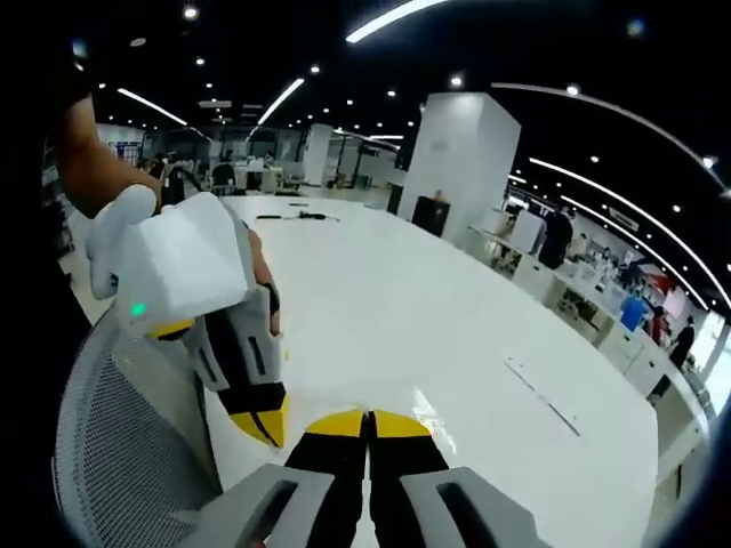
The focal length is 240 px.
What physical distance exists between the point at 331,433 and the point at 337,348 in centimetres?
32.0

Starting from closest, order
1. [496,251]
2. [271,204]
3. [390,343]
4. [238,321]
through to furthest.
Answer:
[238,321], [390,343], [271,204], [496,251]

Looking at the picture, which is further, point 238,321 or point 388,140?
point 388,140

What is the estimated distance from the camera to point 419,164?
228.1 cm

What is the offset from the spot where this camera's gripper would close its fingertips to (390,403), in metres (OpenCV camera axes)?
(0.023, 0.109, 0.194)

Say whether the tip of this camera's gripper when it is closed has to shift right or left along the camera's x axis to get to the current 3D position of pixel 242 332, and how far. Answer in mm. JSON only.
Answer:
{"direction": "left", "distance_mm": 92}

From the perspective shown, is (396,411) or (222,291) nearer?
(222,291)

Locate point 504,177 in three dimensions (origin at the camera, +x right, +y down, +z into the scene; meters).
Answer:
(1.486, -1.215, 2.096)

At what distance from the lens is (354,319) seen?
476 millimetres

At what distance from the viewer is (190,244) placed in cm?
8.4

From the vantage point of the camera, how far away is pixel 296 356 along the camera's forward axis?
36.1cm

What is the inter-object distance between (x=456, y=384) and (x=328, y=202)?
122.5cm

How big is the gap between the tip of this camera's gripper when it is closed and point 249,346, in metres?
0.092

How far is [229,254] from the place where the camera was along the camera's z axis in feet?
0.332

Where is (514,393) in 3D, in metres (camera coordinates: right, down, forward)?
(0.282, 0.198, 0.368)

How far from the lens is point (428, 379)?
0.376 meters

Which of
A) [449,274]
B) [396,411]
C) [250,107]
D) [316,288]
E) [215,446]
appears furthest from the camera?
[250,107]

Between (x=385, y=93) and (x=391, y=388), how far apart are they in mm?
4353

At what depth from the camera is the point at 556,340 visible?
56.2 cm

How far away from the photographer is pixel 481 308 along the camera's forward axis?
0.623 meters

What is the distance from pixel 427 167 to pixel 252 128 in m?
4.734

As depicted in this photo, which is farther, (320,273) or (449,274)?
(449,274)

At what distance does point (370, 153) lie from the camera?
4.588 m

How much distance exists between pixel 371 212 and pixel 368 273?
75.7 centimetres

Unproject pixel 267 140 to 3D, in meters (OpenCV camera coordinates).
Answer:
(-2.360, -3.570, 4.635)

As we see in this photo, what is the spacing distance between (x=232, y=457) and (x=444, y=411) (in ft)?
0.989

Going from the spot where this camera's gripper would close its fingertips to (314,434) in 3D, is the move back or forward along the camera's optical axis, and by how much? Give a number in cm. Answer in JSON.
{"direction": "back", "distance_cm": 4.7}
